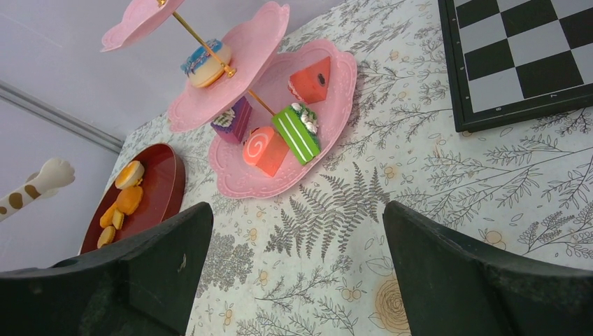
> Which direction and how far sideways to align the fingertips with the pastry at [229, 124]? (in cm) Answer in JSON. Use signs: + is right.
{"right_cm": -10.5}
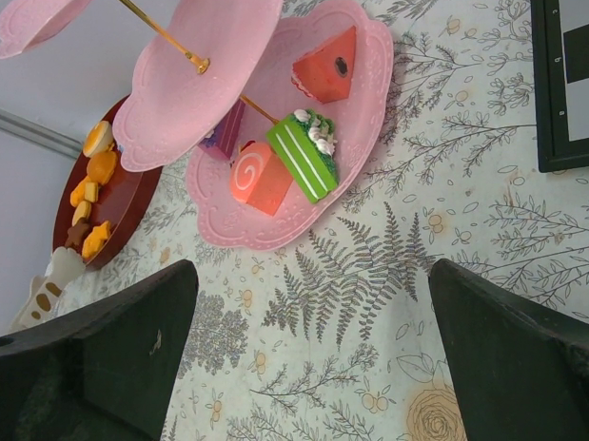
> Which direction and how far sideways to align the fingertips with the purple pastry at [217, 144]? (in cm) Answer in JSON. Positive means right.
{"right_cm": -10.2}
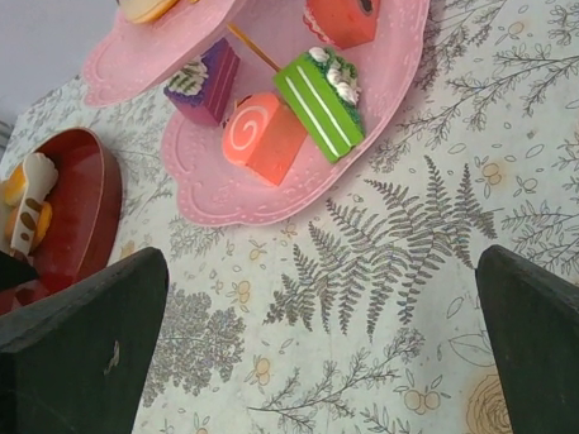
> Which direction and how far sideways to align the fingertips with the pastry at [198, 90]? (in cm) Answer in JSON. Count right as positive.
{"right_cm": -10.3}
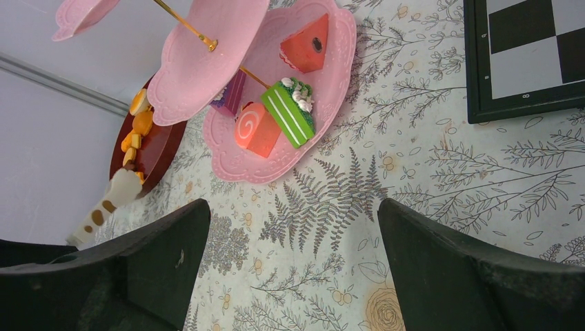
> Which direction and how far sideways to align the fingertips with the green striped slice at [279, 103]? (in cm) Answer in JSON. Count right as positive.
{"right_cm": -1.7}
